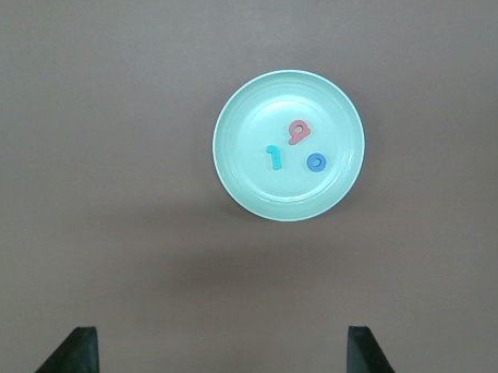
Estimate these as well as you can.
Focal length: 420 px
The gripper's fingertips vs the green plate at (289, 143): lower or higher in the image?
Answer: lower
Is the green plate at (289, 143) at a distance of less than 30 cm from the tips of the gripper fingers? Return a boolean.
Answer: false
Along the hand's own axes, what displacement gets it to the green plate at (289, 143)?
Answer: 6.1 cm right; 7.0 cm up; 41.0 cm forward
